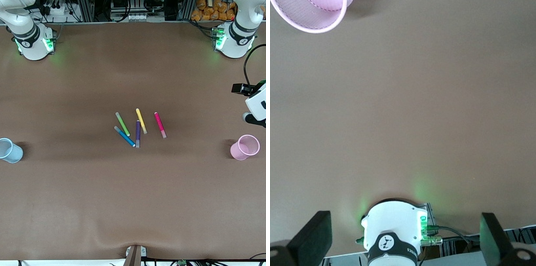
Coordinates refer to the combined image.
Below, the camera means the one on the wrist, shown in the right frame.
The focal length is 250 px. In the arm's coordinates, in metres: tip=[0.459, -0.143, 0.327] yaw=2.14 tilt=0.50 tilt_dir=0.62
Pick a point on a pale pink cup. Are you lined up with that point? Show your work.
Pale pink cup: pixel (312, 2)
Spot straight below the gripper: (409, 61)
Gap right in the image ≈ -0.140 m
Gap up in the image ≈ 0.098 m
Image right, in the arm's axes = (cos(yaw), sin(yaw)) = (cos(2.14), sin(2.14)) = (-0.539, 0.842)
Image up, in the arm's axes = (-sin(yaw), cos(yaw)) = (-0.842, -0.539)
Move = gap right × image right + gap up × image up = -0.140 × (-0.539, 0.842) + 0.098 × (-0.842, -0.539) = (-0.007, -0.171) m
Goal = tip + move = (0.459, -0.143) + (-0.007, -0.171) = (0.452, -0.314) m
Length of the move = √((-0.007)² + (-0.171)²) = 0.171 m
Lined up (within 0.02 m)? 0.171 ≥ 0.02, so no
